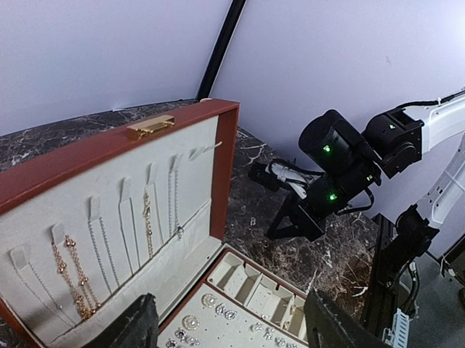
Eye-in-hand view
Query: Which side of the image centre is crowded by the box at 113,217, right or left?
Result: Left.
Query: If we cropped this photo down to only its left half, would the part of the box at 113,217 still be in it?
Result: Yes.
